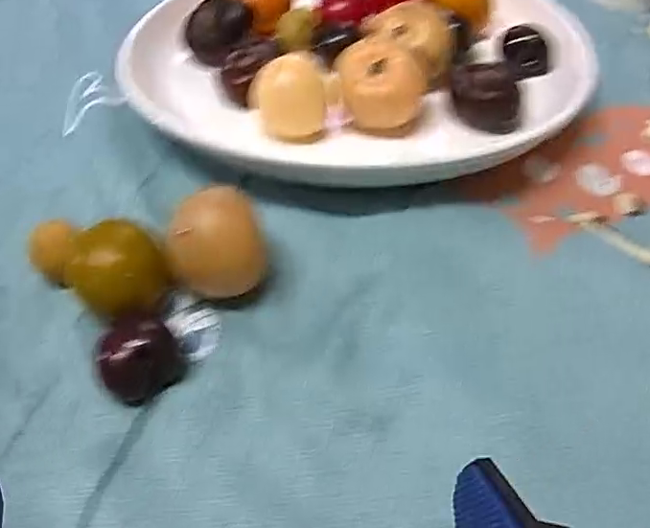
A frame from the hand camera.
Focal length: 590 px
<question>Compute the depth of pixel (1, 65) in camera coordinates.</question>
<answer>37 cm.</answer>
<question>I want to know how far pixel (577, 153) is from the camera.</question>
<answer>27 cm.</answer>
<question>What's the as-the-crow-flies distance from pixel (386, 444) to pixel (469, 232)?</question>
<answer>9 cm.</answer>
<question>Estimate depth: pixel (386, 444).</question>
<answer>18 cm.</answer>
